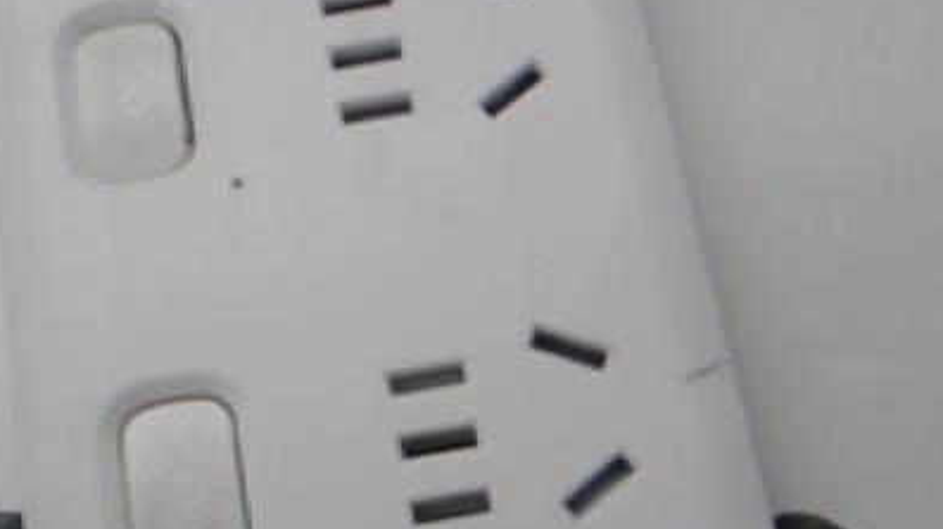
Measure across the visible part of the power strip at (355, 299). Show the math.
Actual size ≈ 7.6 cm
Edge pixels: (10, 343), (702, 255)
Apparent size = √((702 − 10)² + (343 − 255)²) = 698 px
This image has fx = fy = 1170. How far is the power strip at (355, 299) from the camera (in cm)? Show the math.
Depth = focal length × actual size / apparent size = 1170 × 7.6 / 698 = 12.7 cm
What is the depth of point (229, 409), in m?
0.124
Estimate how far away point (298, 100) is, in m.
0.133
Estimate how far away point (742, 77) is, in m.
0.158
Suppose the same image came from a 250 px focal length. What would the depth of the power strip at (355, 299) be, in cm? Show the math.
Depth = focal length × actual size / apparent size = 250 × 7.6 / 698 = 2.7 cm
